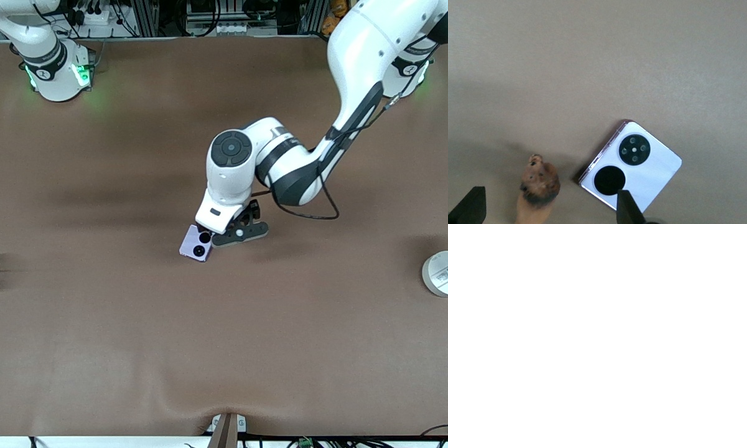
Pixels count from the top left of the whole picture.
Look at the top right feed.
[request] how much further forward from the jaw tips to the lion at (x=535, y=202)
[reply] 1.4 cm
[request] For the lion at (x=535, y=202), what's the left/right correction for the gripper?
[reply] left 1.4 cm
